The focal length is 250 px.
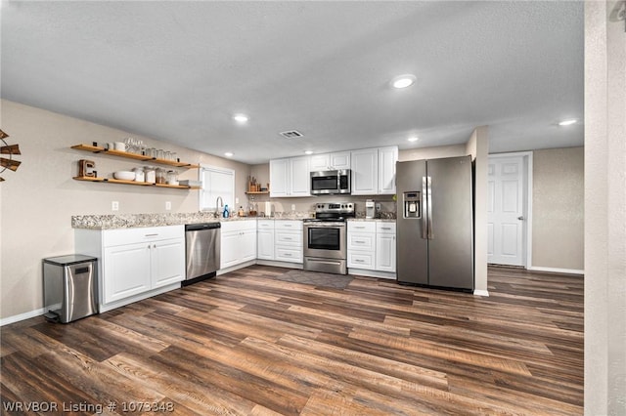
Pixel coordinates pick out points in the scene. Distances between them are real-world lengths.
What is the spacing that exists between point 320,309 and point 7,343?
9.04ft

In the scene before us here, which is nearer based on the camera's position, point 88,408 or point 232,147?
point 88,408

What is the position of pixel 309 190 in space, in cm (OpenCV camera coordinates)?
(-7, -34, 500)

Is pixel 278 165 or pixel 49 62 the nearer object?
pixel 49 62

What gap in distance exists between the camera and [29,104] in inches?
102

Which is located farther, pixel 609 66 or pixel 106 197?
pixel 106 197

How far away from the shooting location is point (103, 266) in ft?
8.89

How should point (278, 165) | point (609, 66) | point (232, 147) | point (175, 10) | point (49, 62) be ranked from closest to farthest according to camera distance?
point (609, 66) < point (175, 10) < point (49, 62) < point (232, 147) < point (278, 165)

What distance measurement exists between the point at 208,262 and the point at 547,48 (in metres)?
4.50

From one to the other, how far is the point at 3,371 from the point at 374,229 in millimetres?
4099

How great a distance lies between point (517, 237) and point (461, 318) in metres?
3.33

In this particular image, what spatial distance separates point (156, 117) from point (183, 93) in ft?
2.95

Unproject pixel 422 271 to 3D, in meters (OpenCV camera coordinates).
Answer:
(1.59, 0.93, 3.63)

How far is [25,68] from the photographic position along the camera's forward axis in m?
1.93

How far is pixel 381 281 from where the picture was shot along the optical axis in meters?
3.98

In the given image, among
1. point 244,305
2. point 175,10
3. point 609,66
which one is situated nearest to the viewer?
point 609,66

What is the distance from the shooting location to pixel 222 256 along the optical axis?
434cm

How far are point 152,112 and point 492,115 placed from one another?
3.97m

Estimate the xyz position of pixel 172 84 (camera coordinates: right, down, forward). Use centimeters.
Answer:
(-124, -109, 220)

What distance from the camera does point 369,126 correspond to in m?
3.34

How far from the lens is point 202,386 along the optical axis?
160 cm

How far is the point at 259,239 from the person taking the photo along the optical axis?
5191mm

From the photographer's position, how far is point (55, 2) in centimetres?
133
